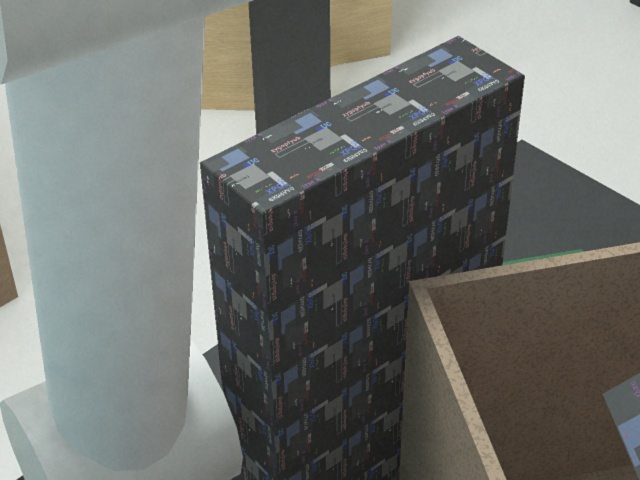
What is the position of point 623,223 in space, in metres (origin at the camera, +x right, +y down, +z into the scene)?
(0.270, -0.015, 1.095)

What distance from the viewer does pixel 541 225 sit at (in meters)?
1.095

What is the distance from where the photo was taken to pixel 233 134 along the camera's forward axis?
7.365 feet

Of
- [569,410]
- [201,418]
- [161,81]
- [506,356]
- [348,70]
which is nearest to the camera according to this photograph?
[161,81]

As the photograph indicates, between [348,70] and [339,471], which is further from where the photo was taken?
[348,70]

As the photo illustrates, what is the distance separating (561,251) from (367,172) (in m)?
0.435

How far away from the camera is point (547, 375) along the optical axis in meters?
0.804

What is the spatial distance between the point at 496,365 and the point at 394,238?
0.393 feet

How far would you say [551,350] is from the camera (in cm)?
78.8

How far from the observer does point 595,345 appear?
2.607 feet

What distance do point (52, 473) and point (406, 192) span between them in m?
0.257

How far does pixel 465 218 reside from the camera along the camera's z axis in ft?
2.524

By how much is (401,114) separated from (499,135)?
0.077 m

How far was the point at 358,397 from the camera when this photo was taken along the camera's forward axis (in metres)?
0.800

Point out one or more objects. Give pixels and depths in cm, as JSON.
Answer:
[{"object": "box", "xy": [351, 253], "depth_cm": 70.9}]

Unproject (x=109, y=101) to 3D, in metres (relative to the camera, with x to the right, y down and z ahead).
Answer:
(-0.079, -0.052, 0.464)

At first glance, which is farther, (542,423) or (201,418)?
(542,423)

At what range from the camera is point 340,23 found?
234.0 centimetres
